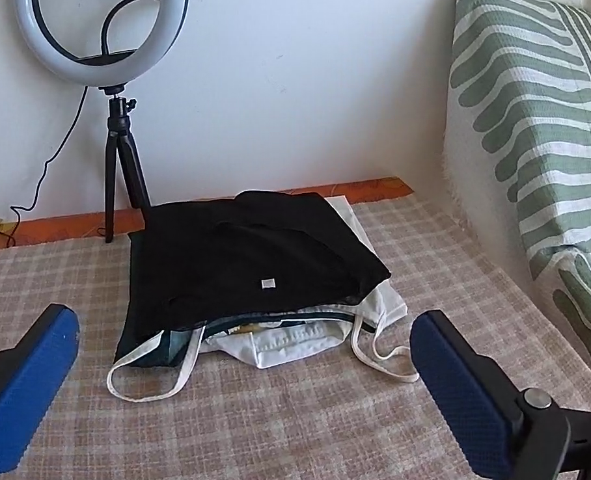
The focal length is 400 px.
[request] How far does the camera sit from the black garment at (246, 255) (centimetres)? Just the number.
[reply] 41.8
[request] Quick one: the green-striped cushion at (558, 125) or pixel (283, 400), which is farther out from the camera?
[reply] green-striped cushion at (558, 125)
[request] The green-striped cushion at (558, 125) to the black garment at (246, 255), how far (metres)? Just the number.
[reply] 0.539
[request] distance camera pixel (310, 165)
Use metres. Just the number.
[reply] 0.694
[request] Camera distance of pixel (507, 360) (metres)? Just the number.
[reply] 0.401
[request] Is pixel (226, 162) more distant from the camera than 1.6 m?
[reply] No.
